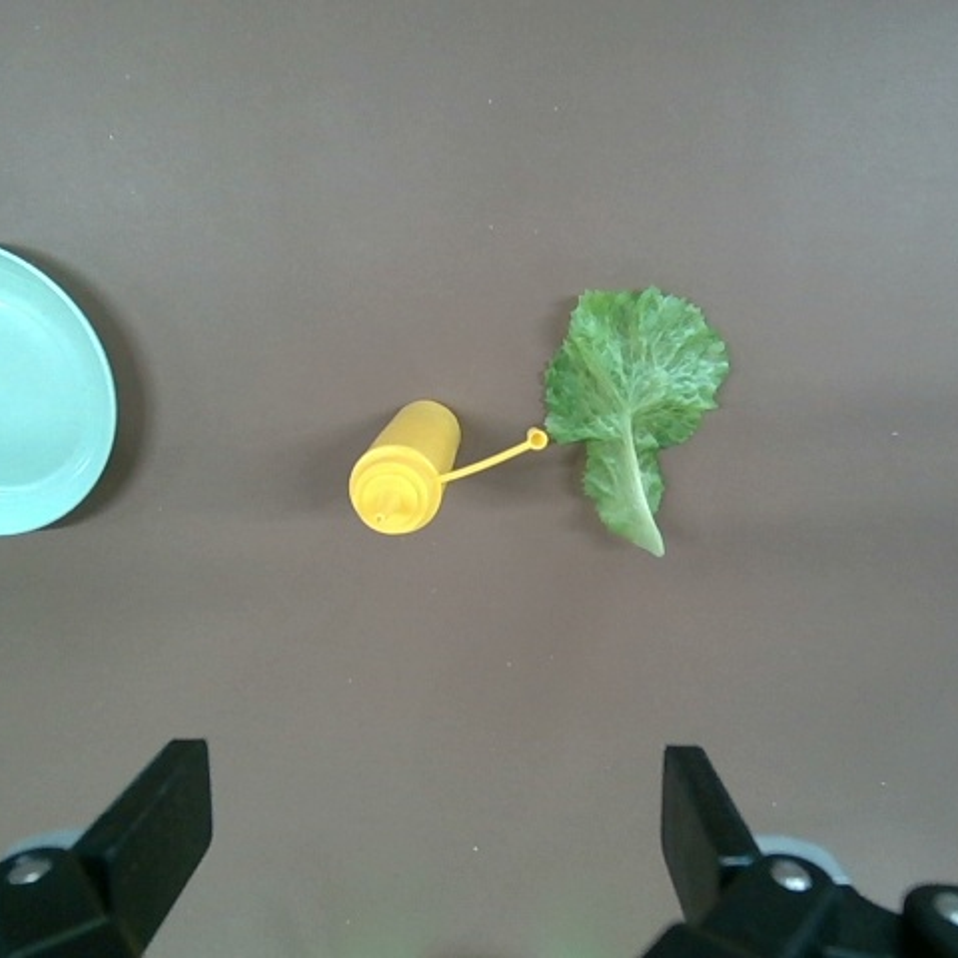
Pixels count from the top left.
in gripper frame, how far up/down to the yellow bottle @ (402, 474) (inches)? 1.5 inches up
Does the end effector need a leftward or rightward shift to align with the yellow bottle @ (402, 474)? left
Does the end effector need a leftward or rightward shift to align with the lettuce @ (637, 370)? right
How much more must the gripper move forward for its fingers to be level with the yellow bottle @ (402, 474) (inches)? roughly 8.7 inches
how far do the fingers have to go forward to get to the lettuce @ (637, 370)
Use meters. roughly 0.342 meters
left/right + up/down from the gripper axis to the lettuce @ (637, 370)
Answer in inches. 4.2 inches right and 3.6 inches up
